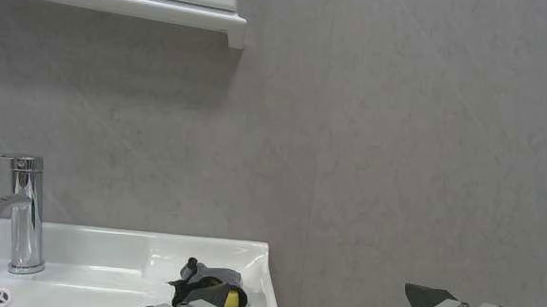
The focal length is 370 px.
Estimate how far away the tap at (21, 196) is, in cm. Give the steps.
Real size ≈ 19.6 cm
Opposite edges: (21, 154), (22, 273)
Size in the image = sqrt((22 - 21)^2 + (273 - 154)^2) = 119 px
Distance from the camera = focal length * real size / size in the image = 370 * 19.6 / 119 = 60.9 cm
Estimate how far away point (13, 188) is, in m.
0.58
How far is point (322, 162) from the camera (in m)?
0.75
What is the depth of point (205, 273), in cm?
55.2
